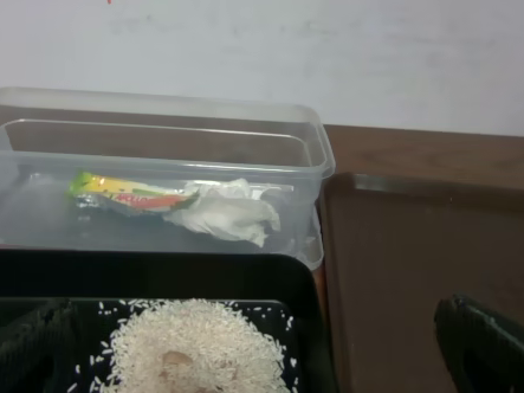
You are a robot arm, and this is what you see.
Is the crumbs at pixel <194, 345> less than 10 inches from the gripper's fingertips? Reply YES or NO.
YES
